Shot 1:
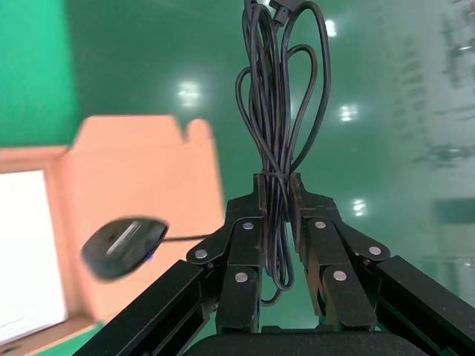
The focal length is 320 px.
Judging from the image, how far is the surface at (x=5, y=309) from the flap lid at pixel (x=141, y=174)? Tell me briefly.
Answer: Around 0.243 m, point to point.
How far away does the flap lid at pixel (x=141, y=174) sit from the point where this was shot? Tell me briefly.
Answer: 0.530 m from the camera.
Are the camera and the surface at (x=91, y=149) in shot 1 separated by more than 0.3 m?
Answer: Yep
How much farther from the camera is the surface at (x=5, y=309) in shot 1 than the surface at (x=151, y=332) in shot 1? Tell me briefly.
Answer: Around 0.328 m, I think.
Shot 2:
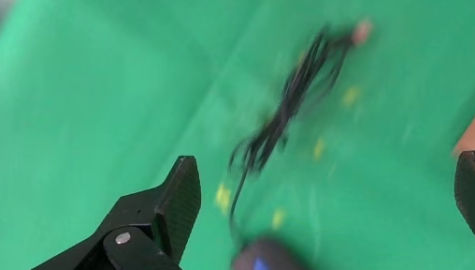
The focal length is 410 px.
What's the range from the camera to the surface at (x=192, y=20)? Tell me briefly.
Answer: About 0.347 m from the camera.
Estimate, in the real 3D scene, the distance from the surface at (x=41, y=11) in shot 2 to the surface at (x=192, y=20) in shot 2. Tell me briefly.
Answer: The distance is about 0.113 m.
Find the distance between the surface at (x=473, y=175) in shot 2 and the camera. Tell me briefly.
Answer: It's 0.126 m away.
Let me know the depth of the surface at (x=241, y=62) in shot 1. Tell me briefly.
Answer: Maybe 0.744 m.
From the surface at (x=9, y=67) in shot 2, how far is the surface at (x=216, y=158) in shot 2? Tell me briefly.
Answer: Approximately 0.176 m.
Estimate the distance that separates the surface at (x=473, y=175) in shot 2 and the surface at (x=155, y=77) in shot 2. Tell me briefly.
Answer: 0.279 m
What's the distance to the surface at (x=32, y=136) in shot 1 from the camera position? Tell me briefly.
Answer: Maybe 0.450 m.
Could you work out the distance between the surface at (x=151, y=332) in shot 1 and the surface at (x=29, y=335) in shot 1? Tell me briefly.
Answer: Estimated: 0.442 m.
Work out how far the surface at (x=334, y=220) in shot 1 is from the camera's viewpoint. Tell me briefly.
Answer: Maybe 0.115 m.
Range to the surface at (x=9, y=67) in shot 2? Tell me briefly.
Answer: Roughly 0.350 m from the viewpoint.
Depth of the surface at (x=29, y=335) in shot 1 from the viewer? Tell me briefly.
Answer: 0.415 m.
